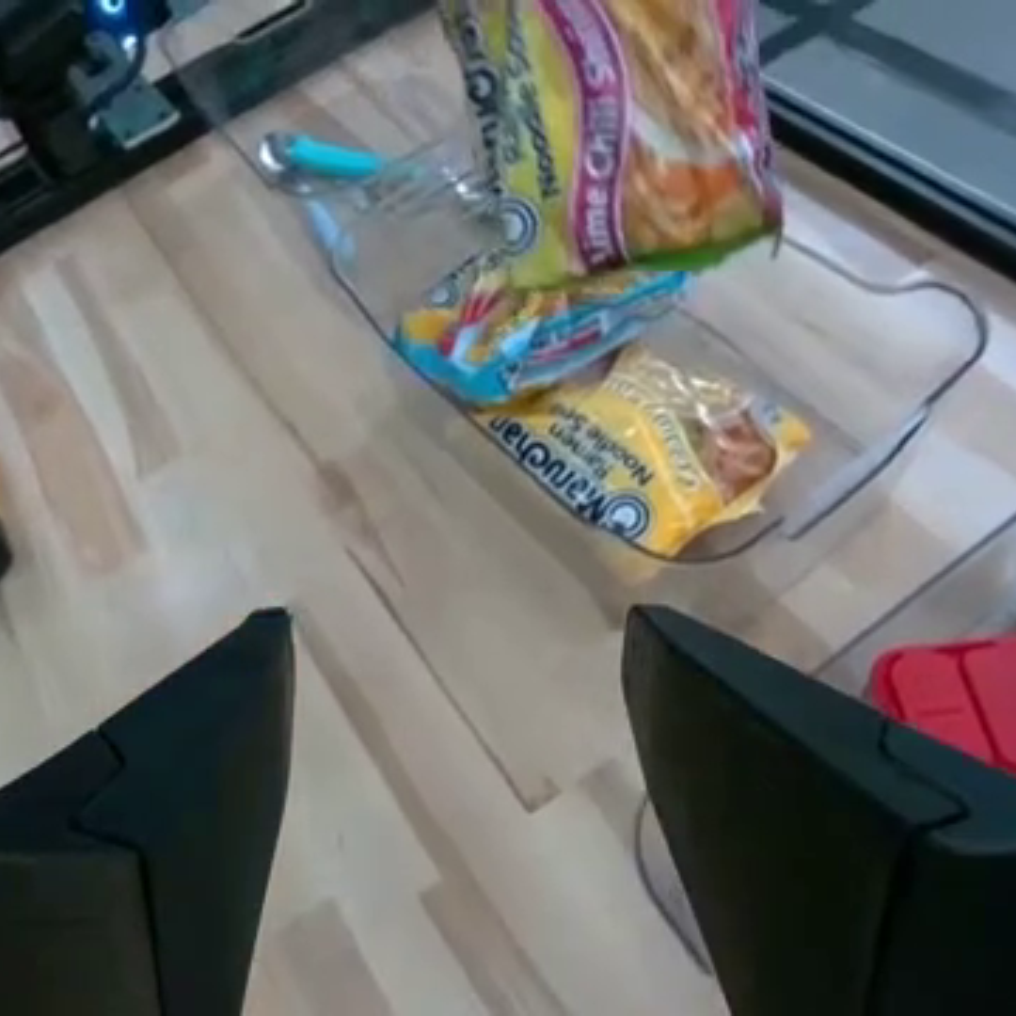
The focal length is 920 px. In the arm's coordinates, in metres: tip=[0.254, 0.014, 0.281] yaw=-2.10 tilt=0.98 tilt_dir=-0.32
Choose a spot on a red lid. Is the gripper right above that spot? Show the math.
Red lid: at (1003, 695)
Spot straight below the gripper: (652, 972)
Offset right in the image ≈ 0.123 m
Offset up in the image ≈ 0.065 m
Image right, in the arm's axes = (cos(yaw), sin(yaw)) = (cos(-2.10), sin(-2.10)) = (-0.505, -0.863)
Image up, in the arm's axes = (-sin(yaw), cos(yaw)) = (0.863, -0.505)
Move = offset right · image right + offset up · image up = 0.123 · (-0.505, -0.863) + 0.065 · (0.863, -0.505) = (-0.006, -0.139) m
Target = tip + move = (0.254, 0.014) + (-0.006, -0.139) = (0.248, -0.125) m
Length of the move = √((-0.006)² + (-0.139)²) = 0.139 m
Lined up (within 0.02 m)? 0.139 ≥ 0.02, so no
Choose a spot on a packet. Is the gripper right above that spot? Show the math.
Packet: at (658, 450)
Spot straight below the gripper: (652, 972)
Offset right in the image ≈ 0.036 m
Offset up in the image ≈ 0.202 m
Image right, in the arm's axes = (cos(yaw), sin(yaw)) = (cos(-2.10), sin(-2.10)) = (-0.505, -0.863)
Image up, in the arm's axes = (-sin(yaw), cos(yaw)) = (0.863, -0.505)
Move = offset right · image right + offset up · image up = 0.036 · (-0.505, -0.863) + 0.202 · (0.863, -0.505) = (0.156, -0.133) m
Target = tip + move = (0.254, 0.014) + (0.156, -0.133) = (0.410, -0.119) m
Length of the move = √(0.156² + (-0.133)²) = 0.205 m
Lined up (within 0.02 m)? 0.205 ≥ 0.02, so no
